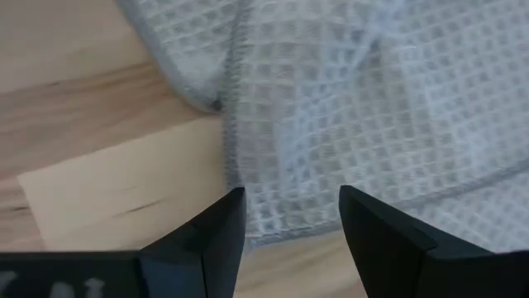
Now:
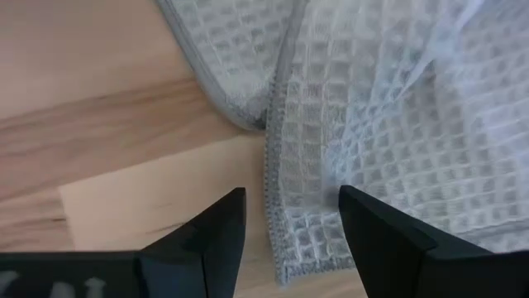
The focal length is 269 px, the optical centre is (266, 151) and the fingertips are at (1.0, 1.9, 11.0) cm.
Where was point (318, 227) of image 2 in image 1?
[279, 201]
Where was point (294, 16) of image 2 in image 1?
[244, 0]
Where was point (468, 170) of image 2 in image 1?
[413, 143]
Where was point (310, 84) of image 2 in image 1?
[260, 64]
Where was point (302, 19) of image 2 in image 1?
[251, 2]
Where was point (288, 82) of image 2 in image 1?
[240, 63]
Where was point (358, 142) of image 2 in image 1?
[311, 120]
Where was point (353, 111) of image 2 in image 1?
[301, 90]
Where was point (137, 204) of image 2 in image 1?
[102, 189]
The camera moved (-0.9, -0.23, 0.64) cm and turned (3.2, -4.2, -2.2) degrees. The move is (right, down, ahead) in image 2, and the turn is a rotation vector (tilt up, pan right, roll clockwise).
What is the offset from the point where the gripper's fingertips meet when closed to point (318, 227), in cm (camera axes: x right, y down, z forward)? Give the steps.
Match in image 1: (279, 201)
Lens distortion: small
With the camera's turn undone = (279, 201) rotated by (-3.2, 4.2, 2.2) degrees = (297, 218)
Disparity in x = 297 - 318 = -21 px
Pixels from centre = 297 - 266 = 31 px
Depth = (focal length * move right - pixels from centre * move ahead) / disparity = (269 * (-0.9) - 31 * 0.64) / (-21) = (-242.1 - 19.84) / (-21) = -261.94 / (-21) = 12.5 cm
Right of the camera = (x - centre x) * depth / focal length = (318 - 266) * 12.5 / 269 = 2.4 cm
Down from the camera = (y - centre y) * depth / focal length = (227 - 151) * 12.5 / 269 = 3.5 cm
Offset = (right, down, depth) - fingertips = (2.4, 3.5, 12.5) - (1.0, 1.9, 11.0) = (1.4, 1.6, 1.5) cm
Between the fingers? no
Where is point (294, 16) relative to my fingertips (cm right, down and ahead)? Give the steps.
Match in image 1: (244, 0)
Lens distortion: small
With the camera's turn undone = (244, 0) rotated by (-3.2, 4.2, 2.2) degrees = (269, 19)
Disparity in x = 269 - 294 = -25 px
Pixels from centre = 269 - 266 = 3 px
Depth = (focal length * move right - pixels from centre * move ahead) / disparity = (269 * (-0.9) - 3 * 0.64) / (-25) = (-242.1 - 1.92) / (-25) = -244.02 / (-25) = 9.8 cm
Right of the camera = (x - centre x) * depth / focal length = (294 - 266) * 9.8 / 269 = 1.0 cm
Down from the camera = (y - centre y) * depth / focal length = (16 - 151) * 9.8 / 269 = -4.9 cm
Offset = (right, down, depth) - fingertips = (1.0, -4.9, 9.8) - (1.0, 1.9, 11.0) = (0.0, -6.8, -1.2) cm
Between the fingers? no
